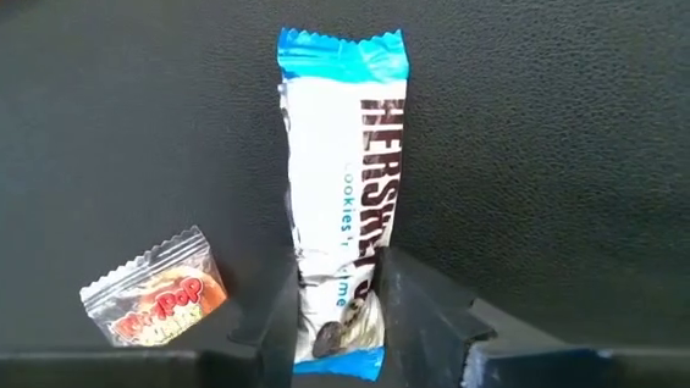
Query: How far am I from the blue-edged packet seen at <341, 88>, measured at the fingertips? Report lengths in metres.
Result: 0.052 metres
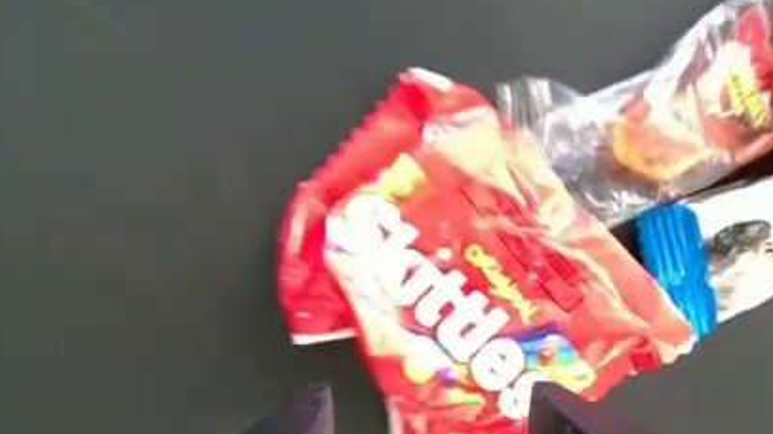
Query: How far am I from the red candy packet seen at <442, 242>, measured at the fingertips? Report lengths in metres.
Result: 0.037 metres
